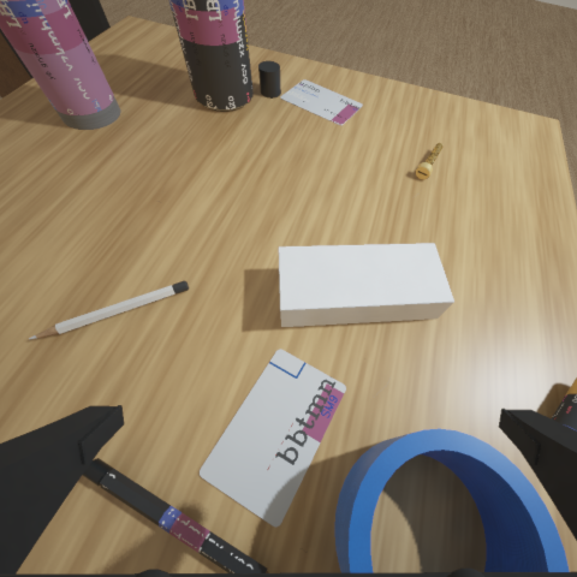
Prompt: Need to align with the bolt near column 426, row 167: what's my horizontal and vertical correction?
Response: Move 4.3 inches right and 4.3 inches up.

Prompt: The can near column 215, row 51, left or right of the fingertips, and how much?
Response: Around 3.7 inches left.

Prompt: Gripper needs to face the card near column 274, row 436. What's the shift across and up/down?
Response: 1.0 inches left and 2.9 inches down, then it's aligned.

